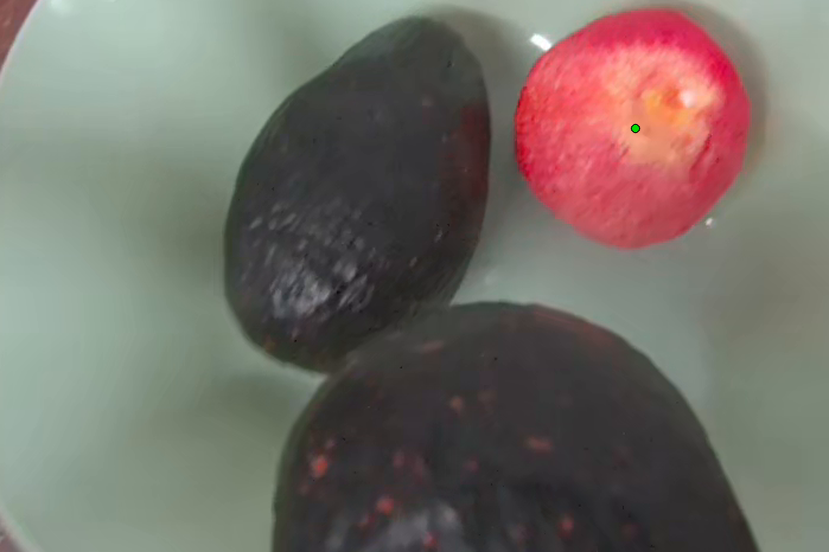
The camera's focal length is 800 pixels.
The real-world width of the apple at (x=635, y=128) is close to six centimetres.
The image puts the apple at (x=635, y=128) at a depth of nineteen centimetres.
